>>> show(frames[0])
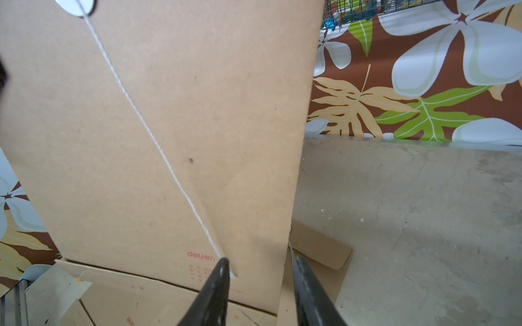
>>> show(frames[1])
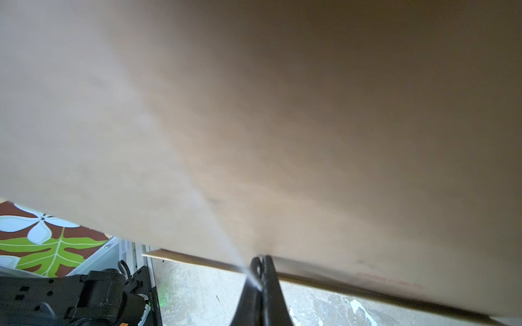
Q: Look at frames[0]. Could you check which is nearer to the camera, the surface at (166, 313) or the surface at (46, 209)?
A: the surface at (46, 209)
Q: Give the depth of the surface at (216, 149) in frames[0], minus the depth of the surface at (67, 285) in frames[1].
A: -7.6 in
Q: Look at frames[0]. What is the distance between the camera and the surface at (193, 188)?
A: 4.7 in
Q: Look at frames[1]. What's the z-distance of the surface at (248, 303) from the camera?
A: 2.6 in
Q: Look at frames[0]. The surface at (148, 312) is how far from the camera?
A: 13.0 in
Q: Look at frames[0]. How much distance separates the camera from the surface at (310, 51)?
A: 2.9 in
